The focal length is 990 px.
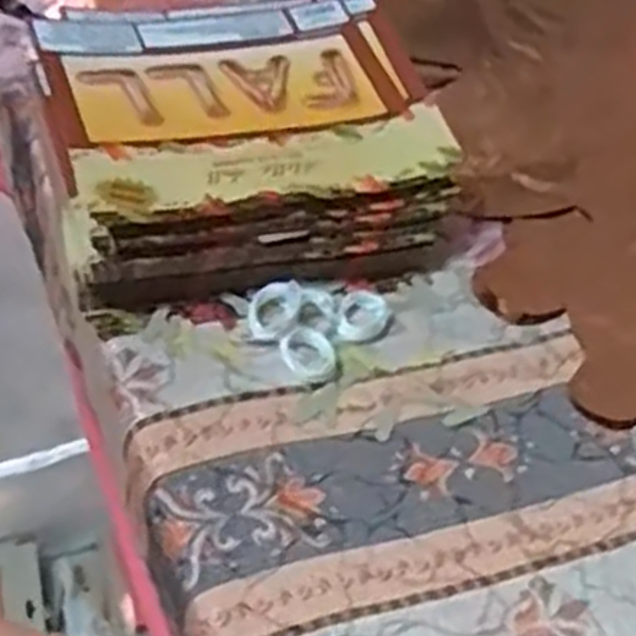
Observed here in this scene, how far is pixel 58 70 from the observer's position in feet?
1.792

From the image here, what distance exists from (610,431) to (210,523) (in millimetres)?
219

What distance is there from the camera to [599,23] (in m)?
0.709

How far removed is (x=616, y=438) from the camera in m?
0.520

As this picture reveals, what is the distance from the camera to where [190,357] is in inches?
19.99

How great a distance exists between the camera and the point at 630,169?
64.4cm

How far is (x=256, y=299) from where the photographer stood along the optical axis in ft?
1.734

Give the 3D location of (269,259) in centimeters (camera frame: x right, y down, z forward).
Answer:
(-2.6, -3.1, 52.6)

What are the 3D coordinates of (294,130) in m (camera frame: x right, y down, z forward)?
(-0.013, -0.103, 0.548)

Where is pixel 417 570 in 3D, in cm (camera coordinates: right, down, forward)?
(4.6, 11.7, 45.3)

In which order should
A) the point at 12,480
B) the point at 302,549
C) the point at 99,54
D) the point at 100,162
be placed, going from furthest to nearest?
the point at 12,480, the point at 99,54, the point at 100,162, the point at 302,549

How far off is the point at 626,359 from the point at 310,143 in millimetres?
212

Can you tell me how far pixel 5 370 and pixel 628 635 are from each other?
106.3cm

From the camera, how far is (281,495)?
0.466m

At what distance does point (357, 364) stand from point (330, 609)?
0.138m

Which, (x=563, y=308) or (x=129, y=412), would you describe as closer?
(x=129, y=412)

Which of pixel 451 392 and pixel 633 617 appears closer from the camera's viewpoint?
pixel 633 617

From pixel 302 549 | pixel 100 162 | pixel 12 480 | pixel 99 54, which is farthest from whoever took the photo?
pixel 12 480

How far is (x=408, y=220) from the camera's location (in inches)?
21.27

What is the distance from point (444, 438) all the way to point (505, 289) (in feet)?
0.369

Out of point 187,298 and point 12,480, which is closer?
point 187,298

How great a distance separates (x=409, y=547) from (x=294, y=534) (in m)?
0.055

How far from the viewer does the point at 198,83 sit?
21.96 inches
